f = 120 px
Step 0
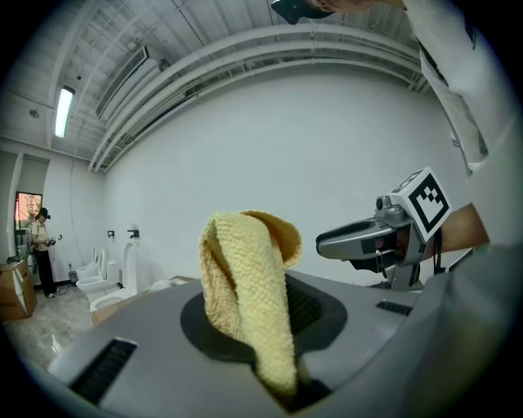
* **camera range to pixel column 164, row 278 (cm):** 103.8
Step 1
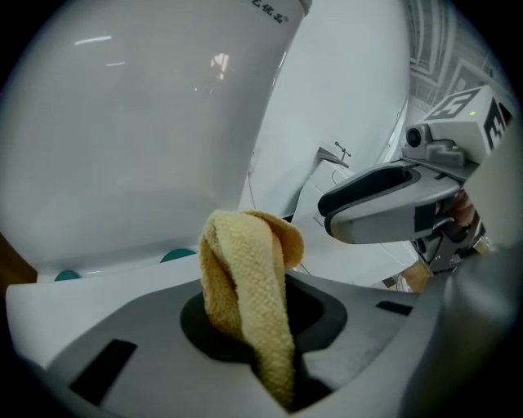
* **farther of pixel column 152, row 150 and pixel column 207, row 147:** pixel column 207, row 147
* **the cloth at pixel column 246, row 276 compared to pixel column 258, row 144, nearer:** cloth at pixel column 246, row 276
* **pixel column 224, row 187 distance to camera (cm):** 12.8
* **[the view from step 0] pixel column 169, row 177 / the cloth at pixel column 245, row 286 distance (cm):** 144.4
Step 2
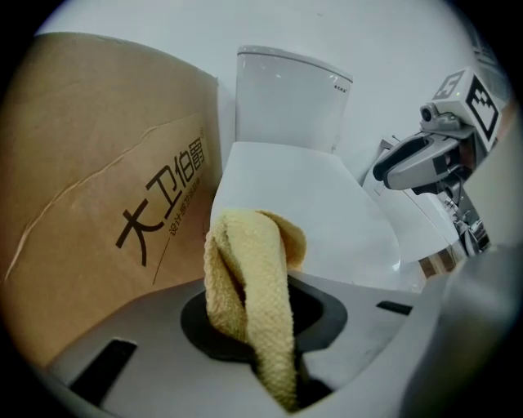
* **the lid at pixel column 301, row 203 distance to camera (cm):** 21.7
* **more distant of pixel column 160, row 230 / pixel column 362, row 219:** pixel column 362, row 219
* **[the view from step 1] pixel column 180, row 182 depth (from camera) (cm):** 9.5
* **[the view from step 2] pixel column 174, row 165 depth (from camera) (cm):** 21.3
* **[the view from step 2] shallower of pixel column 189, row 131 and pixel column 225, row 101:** pixel column 189, row 131
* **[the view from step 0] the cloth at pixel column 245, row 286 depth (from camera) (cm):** 6.0
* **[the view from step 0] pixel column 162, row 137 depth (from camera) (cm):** 118.8
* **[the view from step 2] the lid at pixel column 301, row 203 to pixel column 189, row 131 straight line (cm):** 31.1
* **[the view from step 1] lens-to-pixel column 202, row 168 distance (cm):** 9.9
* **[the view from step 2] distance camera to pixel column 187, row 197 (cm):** 27.0
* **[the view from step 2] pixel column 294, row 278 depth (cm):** 8.4
